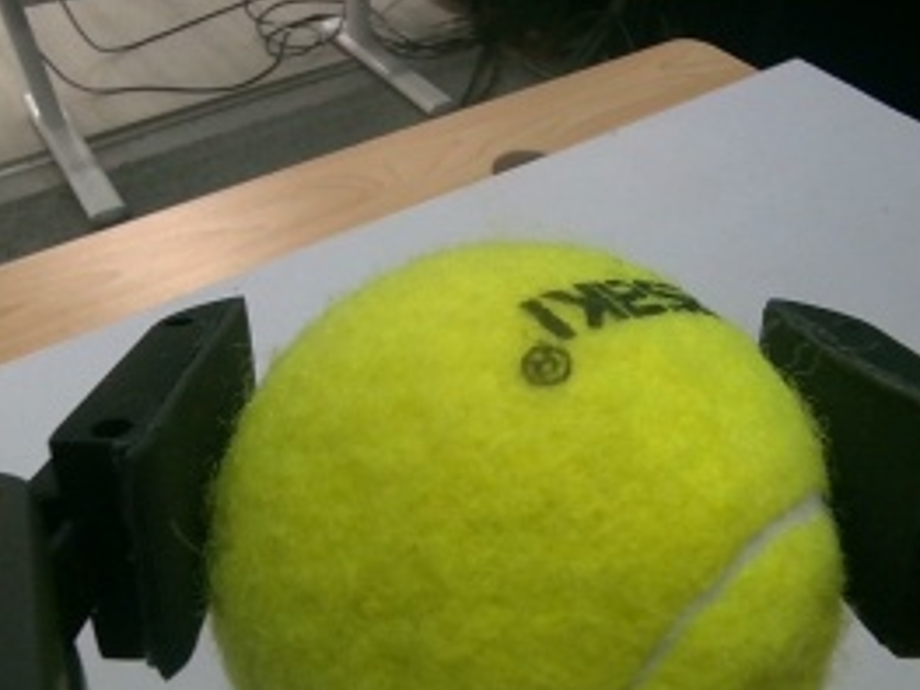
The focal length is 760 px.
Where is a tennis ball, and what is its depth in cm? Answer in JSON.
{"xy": [522, 572], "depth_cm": 6.7}
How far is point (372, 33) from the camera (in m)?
1.96
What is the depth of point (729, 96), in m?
0.53
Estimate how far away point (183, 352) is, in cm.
9.3
